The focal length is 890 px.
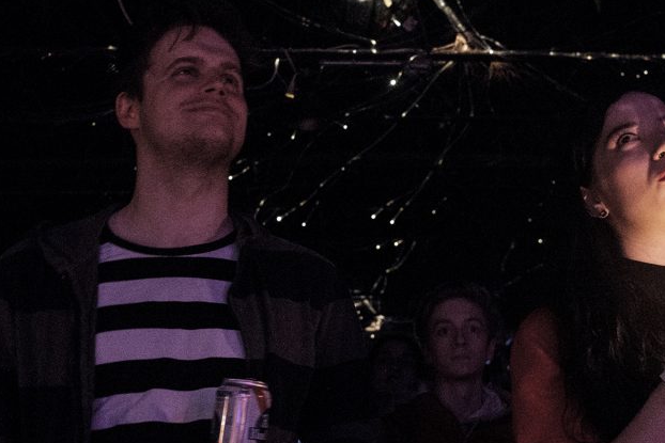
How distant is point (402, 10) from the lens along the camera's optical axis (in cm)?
427

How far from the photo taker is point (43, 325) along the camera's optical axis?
181cm

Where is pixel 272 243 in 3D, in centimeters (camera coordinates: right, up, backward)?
(-14, -5, -203)

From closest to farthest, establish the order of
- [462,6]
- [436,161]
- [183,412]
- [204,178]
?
[183,412] < [204,178] < [462,6] < [436,161]

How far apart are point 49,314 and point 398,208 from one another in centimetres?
542

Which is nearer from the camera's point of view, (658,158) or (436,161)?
(658,158)

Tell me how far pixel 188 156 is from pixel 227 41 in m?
0.36

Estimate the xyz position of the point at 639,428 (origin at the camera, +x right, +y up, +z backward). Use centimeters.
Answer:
(55, -37, -157)

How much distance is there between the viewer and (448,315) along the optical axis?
353cm

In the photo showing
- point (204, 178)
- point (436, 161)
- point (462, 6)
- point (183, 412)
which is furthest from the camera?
point (436, 161)

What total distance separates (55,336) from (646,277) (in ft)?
4.15

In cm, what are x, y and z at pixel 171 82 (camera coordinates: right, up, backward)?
(-38, 33, -212)

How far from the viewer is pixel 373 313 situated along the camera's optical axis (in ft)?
32.0

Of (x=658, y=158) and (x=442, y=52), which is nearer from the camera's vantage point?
(x=658, y=158)

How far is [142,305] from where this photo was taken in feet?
6.06

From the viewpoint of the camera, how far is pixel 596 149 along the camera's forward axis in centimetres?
211

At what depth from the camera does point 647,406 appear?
5.22 ft

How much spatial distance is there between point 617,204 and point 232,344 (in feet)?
3.01

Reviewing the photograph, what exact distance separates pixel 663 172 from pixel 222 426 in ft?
3.55

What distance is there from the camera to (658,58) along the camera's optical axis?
434 cm

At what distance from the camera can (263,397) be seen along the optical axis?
5.09ft

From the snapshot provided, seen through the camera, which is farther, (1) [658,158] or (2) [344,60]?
(2) [344,60]

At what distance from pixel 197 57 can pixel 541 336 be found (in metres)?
1.03
